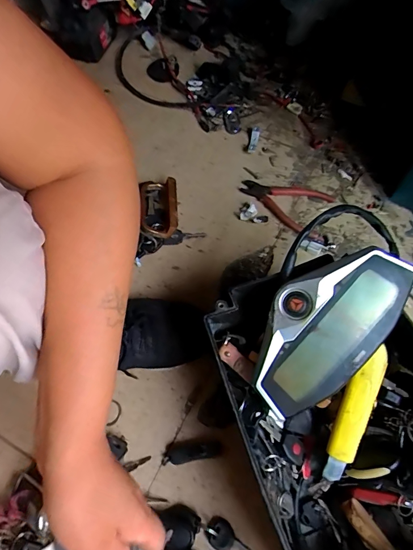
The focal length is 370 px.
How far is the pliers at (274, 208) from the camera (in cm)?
58.6
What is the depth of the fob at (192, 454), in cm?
44.7
